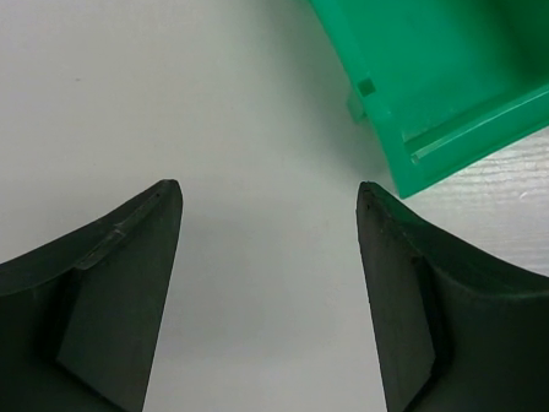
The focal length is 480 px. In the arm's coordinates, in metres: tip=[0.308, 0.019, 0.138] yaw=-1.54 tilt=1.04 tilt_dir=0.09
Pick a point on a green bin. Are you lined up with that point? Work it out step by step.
Green bin: pixel (441, 9)
Going straight down, the gripper lands at: (300, 201)
Offset right in the image ≈ 0.089 m
Offset up in the image ≈ 0.115 m
Image right, in the arm's axes = (cos(yaw), sin(yaw)) = (cos(-1.54), sin(-1.54)) = (0.031, -1.000)
Image up, in the arm's axes = (-sin(yaw), cos(yaw)) = (1.000, 0.031)
Move = offset right · image right + offset up · image up = 0.089 · (0.031, -1.000) + 0.115 · (1.000, 0.031) = (0.118, -0.085) m
Target = tip + move = (0.308, 0.019) + (0.118, -0.085) = (0.426, -0.066) m
Length of the move = √(0.118² + (-0.085)²) = 0.145 m
Lined up (within 0.02 m)? 0.145 ≥ 0.02, so no
